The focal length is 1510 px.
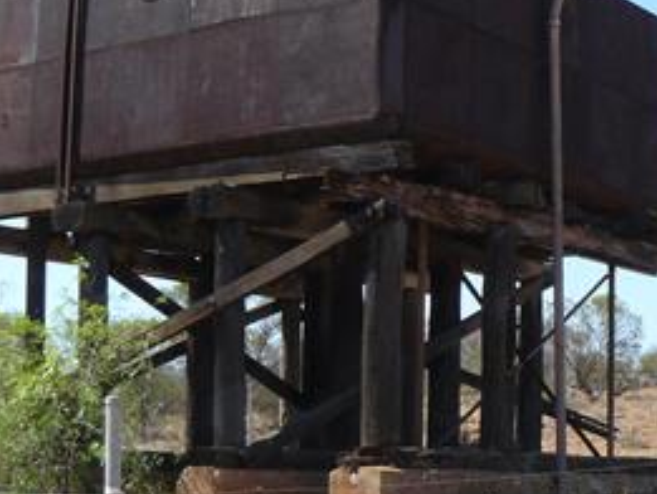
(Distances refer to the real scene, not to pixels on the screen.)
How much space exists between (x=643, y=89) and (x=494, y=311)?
423 centimetres

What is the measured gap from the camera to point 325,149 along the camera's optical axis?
16.3 m

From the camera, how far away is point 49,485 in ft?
51.0

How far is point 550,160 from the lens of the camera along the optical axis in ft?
59.8

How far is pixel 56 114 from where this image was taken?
745 inches

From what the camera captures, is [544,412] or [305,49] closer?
[305,49]

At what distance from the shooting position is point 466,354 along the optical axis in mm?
47305

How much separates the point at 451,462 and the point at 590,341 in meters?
36.3

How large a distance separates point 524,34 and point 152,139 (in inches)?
181

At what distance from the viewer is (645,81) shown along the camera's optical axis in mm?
20352

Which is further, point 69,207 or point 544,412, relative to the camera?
point 544,412

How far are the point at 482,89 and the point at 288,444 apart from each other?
464 centimetres

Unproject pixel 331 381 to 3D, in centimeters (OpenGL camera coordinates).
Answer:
(4, -176, -1972)

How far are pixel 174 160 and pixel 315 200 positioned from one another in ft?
5.61

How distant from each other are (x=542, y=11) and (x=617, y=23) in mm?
2030

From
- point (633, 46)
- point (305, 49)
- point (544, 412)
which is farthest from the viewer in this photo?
point (544, 412)

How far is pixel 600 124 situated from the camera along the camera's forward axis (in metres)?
19.4

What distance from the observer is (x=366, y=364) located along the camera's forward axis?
1623 centimetres

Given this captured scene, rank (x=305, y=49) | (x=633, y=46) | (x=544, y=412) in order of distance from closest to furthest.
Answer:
(x=305, y=49) < (x=633, y=46) < (x=544, y=412)

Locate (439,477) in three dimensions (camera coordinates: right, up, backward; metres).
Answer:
(1.14, -2.37, -15.40)

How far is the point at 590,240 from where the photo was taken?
1963 cm

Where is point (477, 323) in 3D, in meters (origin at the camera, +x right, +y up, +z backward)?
(1.98, -1.02, -19.99)

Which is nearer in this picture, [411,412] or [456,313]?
[411,412]
